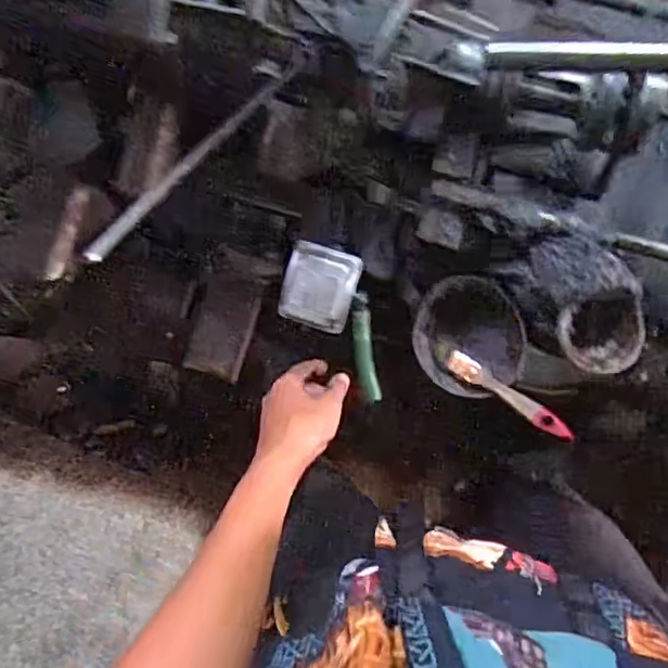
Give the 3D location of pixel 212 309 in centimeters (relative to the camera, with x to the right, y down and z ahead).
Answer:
(-23.8, -4.8, 122.5)

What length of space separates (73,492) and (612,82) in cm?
111.3

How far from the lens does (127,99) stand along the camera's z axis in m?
0.661

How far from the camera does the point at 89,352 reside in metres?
1.305

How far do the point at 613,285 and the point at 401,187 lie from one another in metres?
0.223

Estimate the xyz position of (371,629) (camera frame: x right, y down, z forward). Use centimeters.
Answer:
(1.9, 15.3, 32.3)

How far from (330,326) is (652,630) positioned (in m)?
0.401

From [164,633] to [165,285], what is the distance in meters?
1.013

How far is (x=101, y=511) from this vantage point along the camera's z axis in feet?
3.836

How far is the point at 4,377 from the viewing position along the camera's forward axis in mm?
1237

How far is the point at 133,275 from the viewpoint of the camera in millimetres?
1304

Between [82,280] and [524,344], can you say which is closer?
[524,344]

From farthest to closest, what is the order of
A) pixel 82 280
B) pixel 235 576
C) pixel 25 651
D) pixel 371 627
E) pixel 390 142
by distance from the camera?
pixel 82 280 > pixel 25 651 > pixel 390 142 > pixel 235 576 > pixel 371 627

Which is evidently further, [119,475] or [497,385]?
[119,475]

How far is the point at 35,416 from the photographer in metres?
1.259

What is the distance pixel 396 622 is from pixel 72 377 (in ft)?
3.642

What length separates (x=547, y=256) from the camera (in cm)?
59.2

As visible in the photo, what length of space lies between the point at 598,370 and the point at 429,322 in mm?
175

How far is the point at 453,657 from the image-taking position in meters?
0.321

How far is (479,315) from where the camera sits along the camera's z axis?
0.658 metres

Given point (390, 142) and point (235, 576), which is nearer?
point (235, 576)

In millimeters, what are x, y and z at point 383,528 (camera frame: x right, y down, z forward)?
(40, 157, 506)

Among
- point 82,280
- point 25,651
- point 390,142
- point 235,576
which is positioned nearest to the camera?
point 235,576
